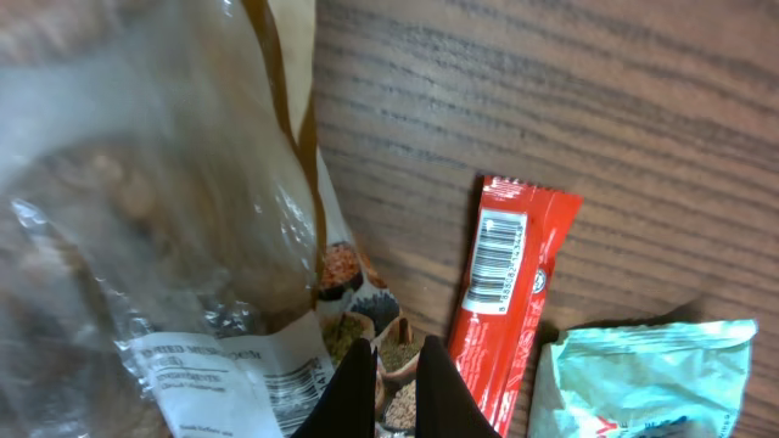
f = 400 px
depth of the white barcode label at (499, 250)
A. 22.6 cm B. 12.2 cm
B.

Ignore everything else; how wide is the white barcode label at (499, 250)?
1.5 cm

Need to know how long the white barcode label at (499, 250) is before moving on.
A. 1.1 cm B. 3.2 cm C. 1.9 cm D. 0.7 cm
B.

